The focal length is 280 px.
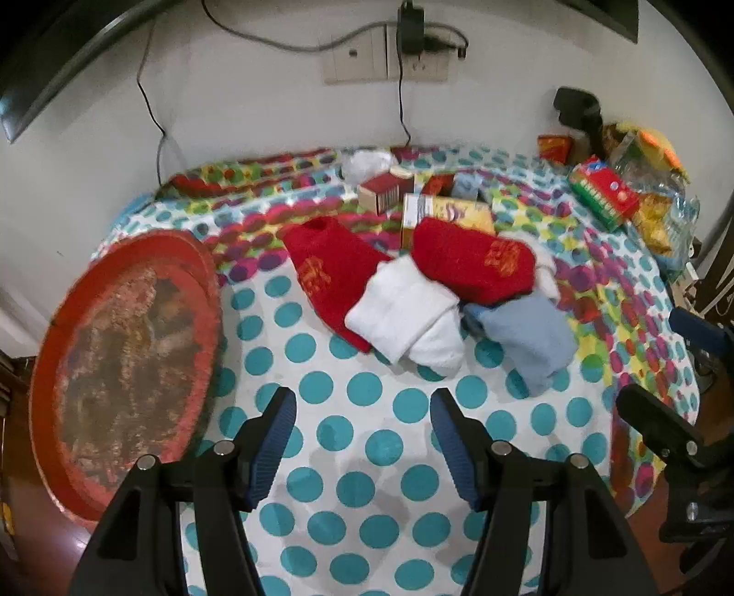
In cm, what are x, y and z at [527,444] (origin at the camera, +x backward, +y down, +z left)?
(-15.6, 8.9, -11.5)

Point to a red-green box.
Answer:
(603, 190)

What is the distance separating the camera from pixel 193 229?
0.285m

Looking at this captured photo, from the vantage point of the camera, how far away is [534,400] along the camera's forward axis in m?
0.172

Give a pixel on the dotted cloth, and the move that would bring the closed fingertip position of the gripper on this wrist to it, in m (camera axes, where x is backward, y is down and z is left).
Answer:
[349,459], offset (-0.033, 0.057, 0.008)

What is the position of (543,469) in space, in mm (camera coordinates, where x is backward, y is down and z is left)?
(-65, 48, -57)

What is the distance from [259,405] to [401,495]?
11.5 cm

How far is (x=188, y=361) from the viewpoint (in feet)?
0.672

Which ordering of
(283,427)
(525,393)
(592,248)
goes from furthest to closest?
(592,248) → (525,393) → (283,427)

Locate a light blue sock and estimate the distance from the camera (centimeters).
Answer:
(527, 335), 16.4 centimeters

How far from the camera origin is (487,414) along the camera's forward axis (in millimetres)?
171

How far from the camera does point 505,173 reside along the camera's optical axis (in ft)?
1.082

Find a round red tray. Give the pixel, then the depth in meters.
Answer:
[124,367], 0.203 meters

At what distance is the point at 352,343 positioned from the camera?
203 millimetres

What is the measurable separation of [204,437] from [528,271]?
0.266 meters

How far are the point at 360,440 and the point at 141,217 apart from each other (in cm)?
40.9

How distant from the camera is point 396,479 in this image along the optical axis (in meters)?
0.154

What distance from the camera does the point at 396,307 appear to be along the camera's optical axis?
17.5 centimetres

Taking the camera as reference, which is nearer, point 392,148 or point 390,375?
point 390,375

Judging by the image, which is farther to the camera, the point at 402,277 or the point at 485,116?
the point at 485,116

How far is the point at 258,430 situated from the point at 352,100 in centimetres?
40.2
